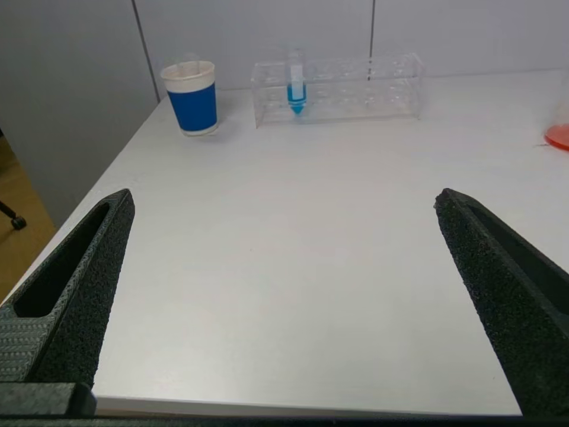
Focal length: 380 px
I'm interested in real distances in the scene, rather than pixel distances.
**How far does point (243, 293) sit from point (165, 123)?**
42.1 cm.

**How far off is point (243, 293) from whoever took this picture?**
32.5 cm.

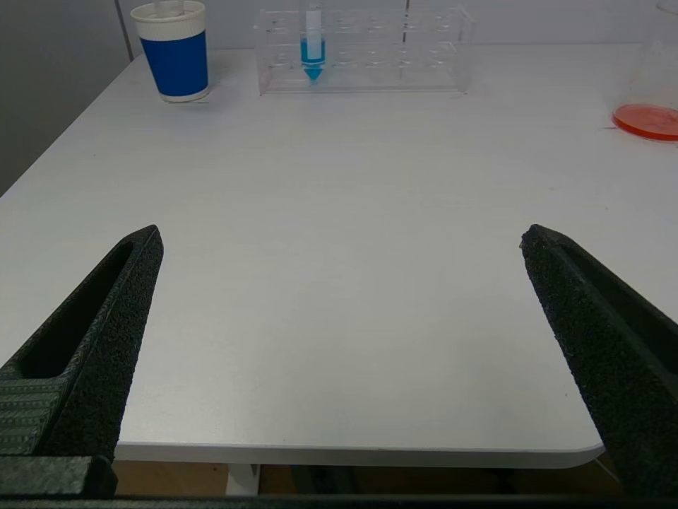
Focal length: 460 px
**How far does point (445, 23) sit from point (167, 399)?**
63.1 cm.

**How far off is point (12, 334) from whoever took this picture?**
26.2 cm.

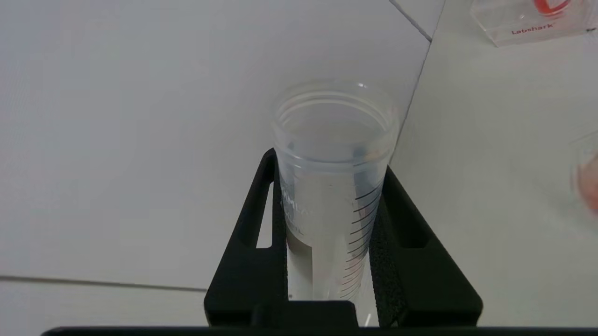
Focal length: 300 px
**How far does point (189, 63) sit from point (359, 65)?**
21.7 cm.

**How far off is point (143, 239) from whoever took this picture?**
29.0 cm.

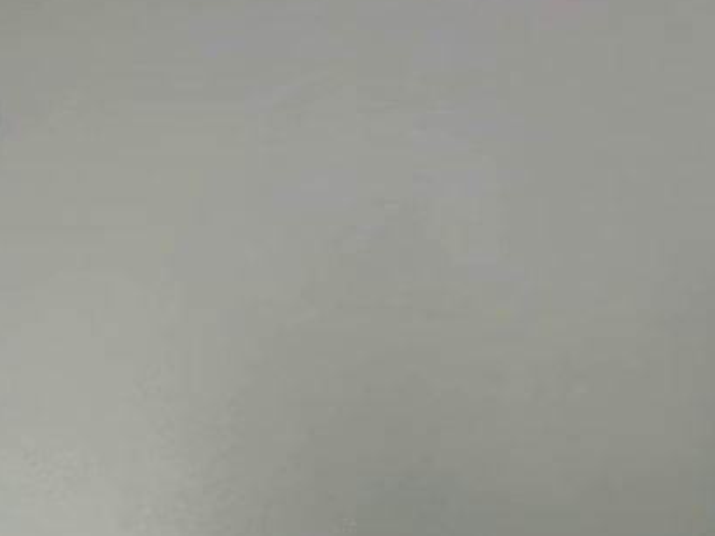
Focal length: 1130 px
**How far does point (574, 192) sit from point (32, 180)?**
14.7 cm.

**How far off is point (687, 507) from whoever took this picture?**
23.8 cm.

